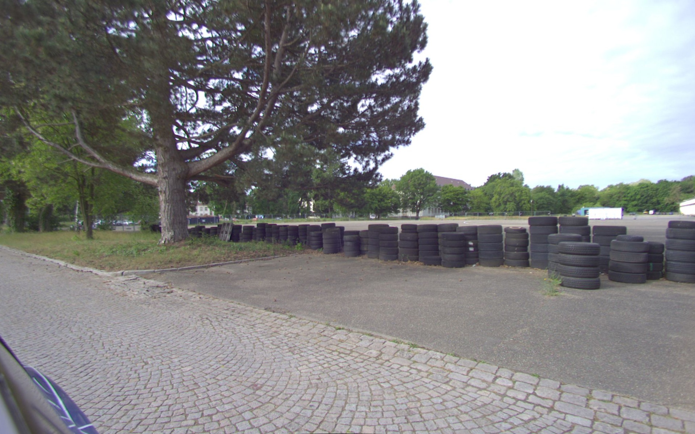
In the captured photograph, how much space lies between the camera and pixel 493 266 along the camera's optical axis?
9650mm

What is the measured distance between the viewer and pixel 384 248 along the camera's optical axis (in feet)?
38.8

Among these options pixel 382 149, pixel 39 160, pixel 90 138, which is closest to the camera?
pixel 382 149

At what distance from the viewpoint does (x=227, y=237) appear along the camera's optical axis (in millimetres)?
21094

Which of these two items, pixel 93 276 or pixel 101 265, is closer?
pixel 93 276

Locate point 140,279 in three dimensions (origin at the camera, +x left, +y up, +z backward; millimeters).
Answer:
(5031, -1547, -9024)

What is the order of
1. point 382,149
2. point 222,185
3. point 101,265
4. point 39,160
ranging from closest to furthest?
point 101,265 → point 382,149 → point 222,185 → point 39,160

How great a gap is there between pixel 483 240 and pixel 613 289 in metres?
3.61

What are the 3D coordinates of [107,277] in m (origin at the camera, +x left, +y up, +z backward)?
(6.46, -1.66, -9.94)

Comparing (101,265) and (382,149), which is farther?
(382,149)

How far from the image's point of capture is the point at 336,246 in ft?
46.1

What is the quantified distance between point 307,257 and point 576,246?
884 cm

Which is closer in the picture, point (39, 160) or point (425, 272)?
point (425, 272)

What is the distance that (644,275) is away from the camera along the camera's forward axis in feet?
23.0

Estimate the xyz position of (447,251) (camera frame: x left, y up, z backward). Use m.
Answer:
(-2.85, -0.94, -9.77)

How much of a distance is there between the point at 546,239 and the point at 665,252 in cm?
222

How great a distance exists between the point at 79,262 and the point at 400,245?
11306 millimetres

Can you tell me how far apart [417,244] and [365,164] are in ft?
13.5

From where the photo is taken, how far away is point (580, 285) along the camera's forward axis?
258 inches

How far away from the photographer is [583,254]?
6578 mm

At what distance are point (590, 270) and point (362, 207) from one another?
10.6 meters

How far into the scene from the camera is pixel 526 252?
940 cm

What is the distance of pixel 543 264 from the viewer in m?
8.97
